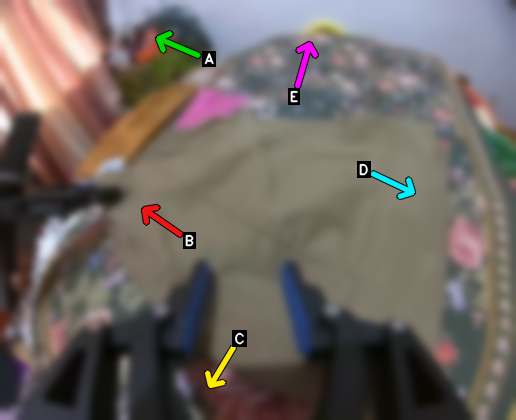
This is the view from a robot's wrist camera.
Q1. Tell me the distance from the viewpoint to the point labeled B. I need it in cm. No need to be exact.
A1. 17 centimeters

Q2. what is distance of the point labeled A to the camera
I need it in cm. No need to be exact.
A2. 110 centimeters

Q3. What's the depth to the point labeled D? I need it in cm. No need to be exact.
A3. 17 centimeters

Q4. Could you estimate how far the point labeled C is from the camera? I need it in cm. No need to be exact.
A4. 8 centimeters

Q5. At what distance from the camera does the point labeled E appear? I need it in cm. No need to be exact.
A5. 56 centimeters

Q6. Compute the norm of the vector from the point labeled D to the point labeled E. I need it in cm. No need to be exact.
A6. 64 centimeters

